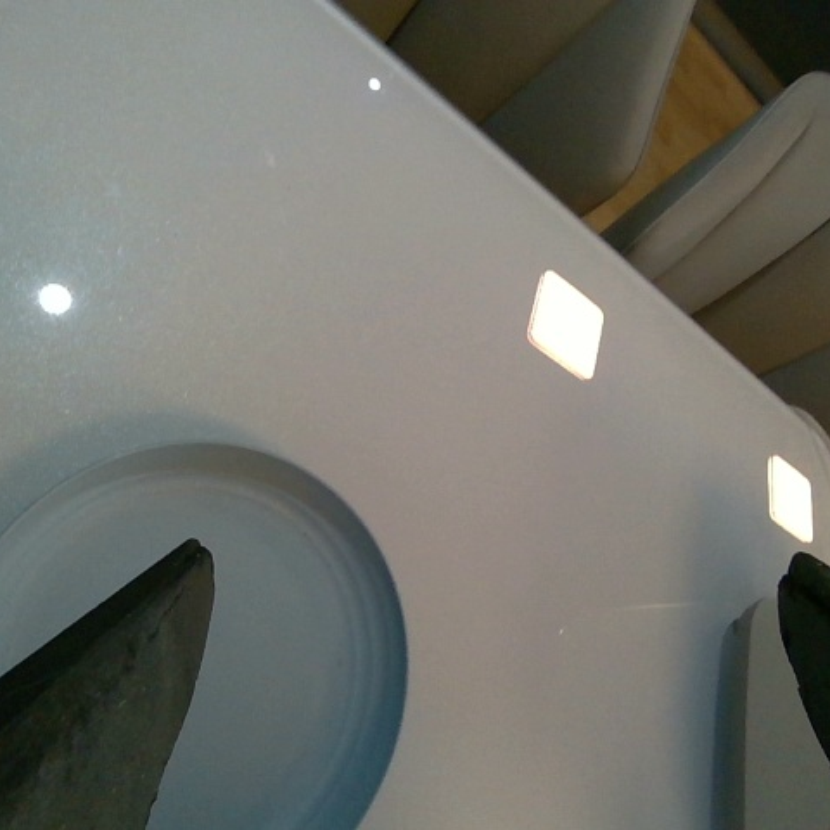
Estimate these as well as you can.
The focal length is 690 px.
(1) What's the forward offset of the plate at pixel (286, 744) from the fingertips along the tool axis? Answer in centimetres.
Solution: 13.5 centimetres.
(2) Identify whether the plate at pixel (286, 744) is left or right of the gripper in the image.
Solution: Left.
